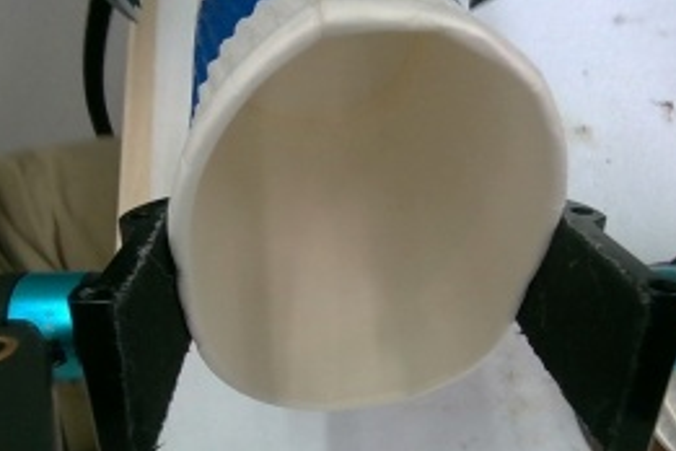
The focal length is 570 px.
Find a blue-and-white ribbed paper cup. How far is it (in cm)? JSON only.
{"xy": [369, 190], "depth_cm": 12.8}
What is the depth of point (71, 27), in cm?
111.5
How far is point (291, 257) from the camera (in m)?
0.122
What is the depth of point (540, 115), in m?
0.083
